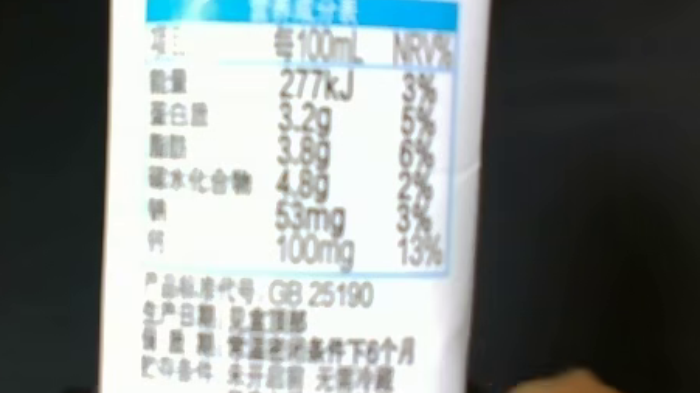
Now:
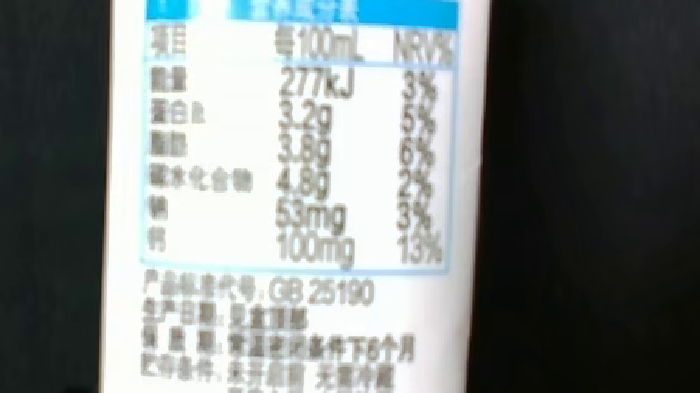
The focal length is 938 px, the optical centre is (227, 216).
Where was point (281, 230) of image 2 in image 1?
moved
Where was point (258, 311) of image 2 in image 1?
moved
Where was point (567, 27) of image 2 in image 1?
out of view
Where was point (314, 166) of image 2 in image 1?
moved
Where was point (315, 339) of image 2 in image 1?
moved
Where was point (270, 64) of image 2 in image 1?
moved
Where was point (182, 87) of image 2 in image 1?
moved
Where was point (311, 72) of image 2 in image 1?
moved
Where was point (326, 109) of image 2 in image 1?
moved
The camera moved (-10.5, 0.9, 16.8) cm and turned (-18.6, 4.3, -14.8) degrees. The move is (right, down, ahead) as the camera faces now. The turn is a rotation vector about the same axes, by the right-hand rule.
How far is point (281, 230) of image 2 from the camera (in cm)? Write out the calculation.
Match in image 1: it moved, so can't triangulate
Estimated depth ≈ 8.5 cm
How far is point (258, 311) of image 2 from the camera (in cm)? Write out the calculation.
Match in image 1: it moved, so can't triangulate
Estimated depth ≈ 8.5 cm
